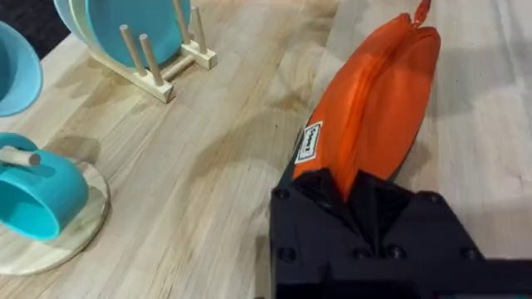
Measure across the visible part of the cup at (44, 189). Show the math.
Real span ≈ 5.9 cm
Edges: (44, 150), (44, 239)
Span in the image = 239 - 150 = 89 px
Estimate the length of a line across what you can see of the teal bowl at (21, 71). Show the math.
Real span ≈ 4.5 cm
Edges: (21, 36), (21, 111)
Span in the image = 111 - 36 = 75 px
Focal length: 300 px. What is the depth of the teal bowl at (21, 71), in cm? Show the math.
Depth = focal length * real span / span in the image = 300 * 4.5 / 75 = 18.0 cm
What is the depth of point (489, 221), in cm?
25.9
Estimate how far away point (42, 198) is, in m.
0.17
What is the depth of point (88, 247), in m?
0.24
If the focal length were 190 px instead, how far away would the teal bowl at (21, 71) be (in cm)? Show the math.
Depth = focal length * real span / span in the image = 190 * 4.5 / 75 = 11.4 cm
